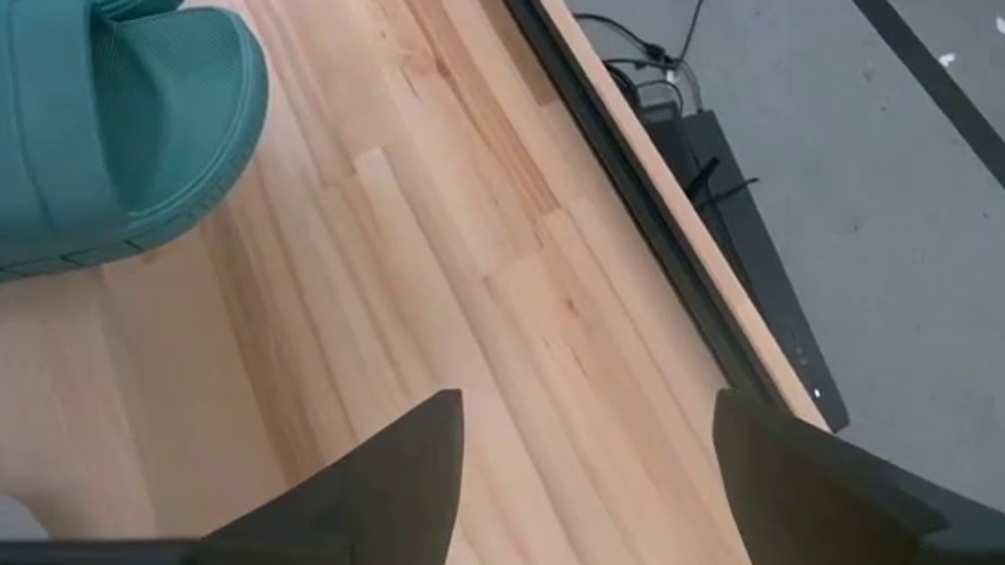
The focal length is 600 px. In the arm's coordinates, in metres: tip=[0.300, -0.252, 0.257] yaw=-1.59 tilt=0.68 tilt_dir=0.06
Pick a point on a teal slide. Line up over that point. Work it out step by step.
Teal slide: at (112, 109)
Where the gripper would land: (584, 475)
Error right in the image ≈ -0.184 m
Error up in the image ≈ 0.129 m
Image right, in the arm's axes = (cos(yaw), sin(yaw)) = (cos(-1.59), sin(-1.59)) = (-0.019, -1.000)
Image up, in the arm's axes = (-sin(yaw), cos(yaw)) = (1.000, -0.019)
Move = error right × image right + error up × image up = -0.184 × (-0.019, -1.000) + 0.129 × (1.000, -0.019) = (0.132, 0.182) m
Target = tip + move = (0.300, -0.252) + (0.132, 0.182) = (0.432, -0.070) m
Length of the move = √(0.132² + 0.182²) = 0.225 m
Lined up to begin with (within 0.02 m)? 0.225 ≥ 0.02, so no
